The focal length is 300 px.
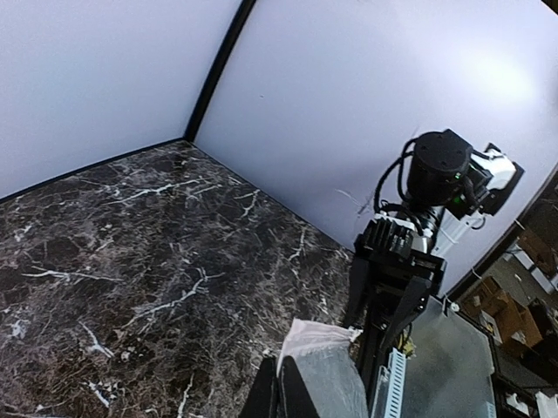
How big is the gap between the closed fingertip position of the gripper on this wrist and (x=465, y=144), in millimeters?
301

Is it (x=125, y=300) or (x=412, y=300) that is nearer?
(x=412, y=300)

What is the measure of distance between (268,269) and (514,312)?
10.675 ft

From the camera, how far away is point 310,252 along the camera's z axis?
74.1cm

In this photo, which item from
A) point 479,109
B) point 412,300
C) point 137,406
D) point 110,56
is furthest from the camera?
point 479,109

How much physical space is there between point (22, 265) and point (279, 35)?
0.828 m

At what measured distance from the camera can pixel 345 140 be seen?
2.615 feet

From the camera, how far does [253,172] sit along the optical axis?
0.943 meters

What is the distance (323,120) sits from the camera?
0.801 m

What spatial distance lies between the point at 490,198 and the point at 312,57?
575mm

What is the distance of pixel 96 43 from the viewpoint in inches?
17.34

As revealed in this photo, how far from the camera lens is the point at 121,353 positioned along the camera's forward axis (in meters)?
0.340

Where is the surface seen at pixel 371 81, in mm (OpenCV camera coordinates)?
(265, -341, 712)

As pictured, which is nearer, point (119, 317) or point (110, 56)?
point (119, 317)

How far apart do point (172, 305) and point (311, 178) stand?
22.32 inches

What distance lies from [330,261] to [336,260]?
0.027 metres

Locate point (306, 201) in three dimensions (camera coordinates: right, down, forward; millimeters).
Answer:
(105, -27, 906)

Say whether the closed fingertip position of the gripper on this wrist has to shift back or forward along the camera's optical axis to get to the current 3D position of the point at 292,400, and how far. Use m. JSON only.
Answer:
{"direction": "back", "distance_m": 0.027}

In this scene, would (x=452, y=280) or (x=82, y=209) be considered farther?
(x=452, y=280)

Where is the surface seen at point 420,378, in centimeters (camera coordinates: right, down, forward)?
(33.3, 37.5, 53.9)

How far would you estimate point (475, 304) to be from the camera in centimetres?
257.8

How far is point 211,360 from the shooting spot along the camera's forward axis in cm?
40.1

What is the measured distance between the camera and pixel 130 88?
1.986 feet

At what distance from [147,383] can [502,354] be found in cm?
338.9

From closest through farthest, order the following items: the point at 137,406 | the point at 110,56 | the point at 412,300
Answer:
the point at 412,300 → the point at 137,406 → the point at 110,56

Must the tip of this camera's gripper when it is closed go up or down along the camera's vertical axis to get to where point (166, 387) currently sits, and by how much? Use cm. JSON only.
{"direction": "down", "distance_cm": 18.3}

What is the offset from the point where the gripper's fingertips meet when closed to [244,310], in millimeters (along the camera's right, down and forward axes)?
(-50, 122, 415)
